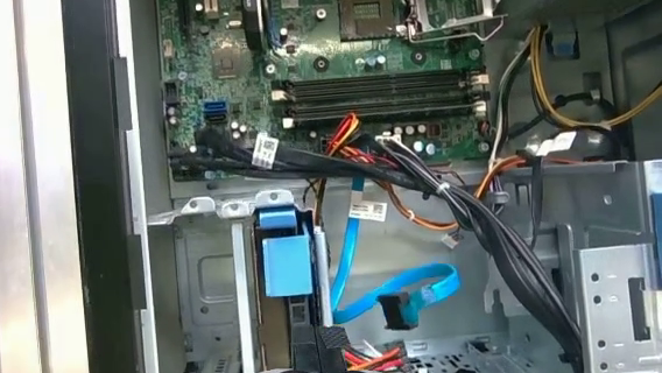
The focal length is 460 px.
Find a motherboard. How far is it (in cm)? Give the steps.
Position in the image: (297, 25)
Endpoints: (160, 23), (473, 23)
Apparent size = 473 - 160 = 313 px
Actual size ≈ 23.2 cm
Depth = focal length × actual size / apparent size = 460 × 23.2 / 313 = 34.1 cm
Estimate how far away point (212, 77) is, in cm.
34.9
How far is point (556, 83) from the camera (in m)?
0.365
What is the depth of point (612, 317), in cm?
20.6
